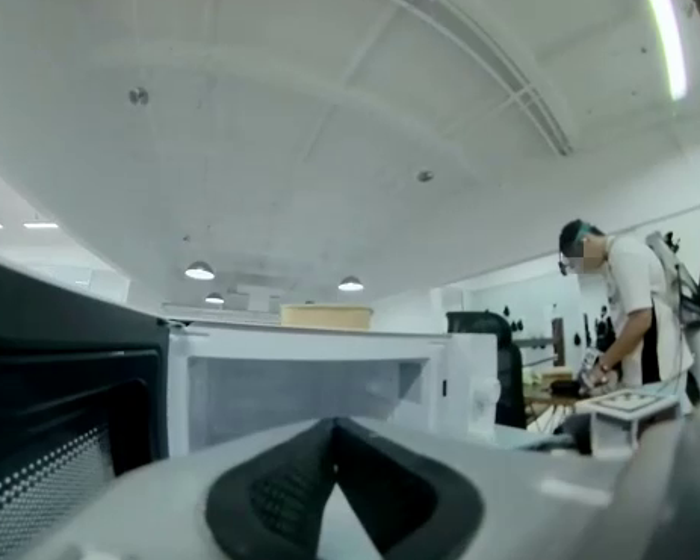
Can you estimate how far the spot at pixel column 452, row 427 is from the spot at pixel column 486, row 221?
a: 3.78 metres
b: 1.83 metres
a
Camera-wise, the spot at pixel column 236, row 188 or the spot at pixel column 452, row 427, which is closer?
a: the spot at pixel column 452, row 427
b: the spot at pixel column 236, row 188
a
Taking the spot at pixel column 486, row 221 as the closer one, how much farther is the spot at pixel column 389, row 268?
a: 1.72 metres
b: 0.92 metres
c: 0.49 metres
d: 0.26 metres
a
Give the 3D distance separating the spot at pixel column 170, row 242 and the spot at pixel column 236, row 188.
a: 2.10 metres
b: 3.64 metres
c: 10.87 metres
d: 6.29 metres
a
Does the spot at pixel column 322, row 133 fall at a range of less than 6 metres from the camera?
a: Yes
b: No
a
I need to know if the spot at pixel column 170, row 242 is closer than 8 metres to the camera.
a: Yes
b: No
a
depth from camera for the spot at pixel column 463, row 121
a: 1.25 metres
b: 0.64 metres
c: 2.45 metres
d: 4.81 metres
c
